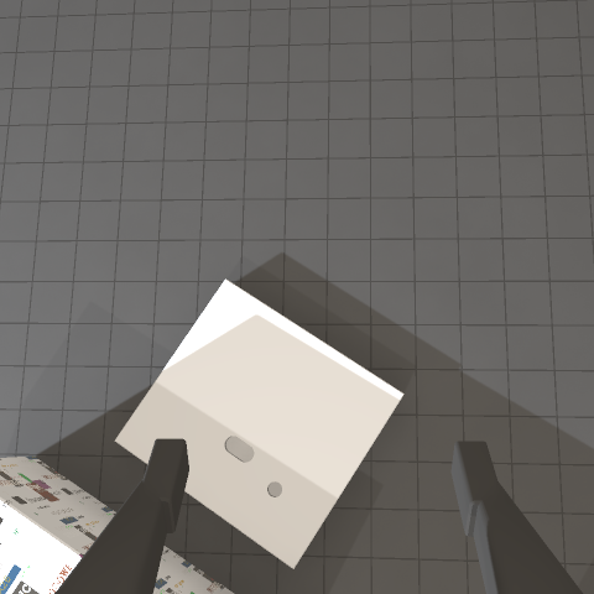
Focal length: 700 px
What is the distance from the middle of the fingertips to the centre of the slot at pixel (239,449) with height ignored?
5.4 centimetres
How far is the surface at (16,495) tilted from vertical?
0 deg
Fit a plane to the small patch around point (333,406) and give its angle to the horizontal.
0 deg
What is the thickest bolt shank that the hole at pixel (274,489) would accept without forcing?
0.8 centimetres
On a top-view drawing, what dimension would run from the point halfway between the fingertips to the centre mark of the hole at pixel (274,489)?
4.1 centimetres
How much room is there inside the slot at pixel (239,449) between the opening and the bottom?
0.5 centimetres
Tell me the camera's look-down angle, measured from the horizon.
78 deg
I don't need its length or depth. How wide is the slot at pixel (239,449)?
0.9 centimetres
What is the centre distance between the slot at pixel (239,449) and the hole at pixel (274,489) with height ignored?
2.8 centimetres
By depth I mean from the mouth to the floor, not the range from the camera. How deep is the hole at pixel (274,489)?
0.5 centimetres
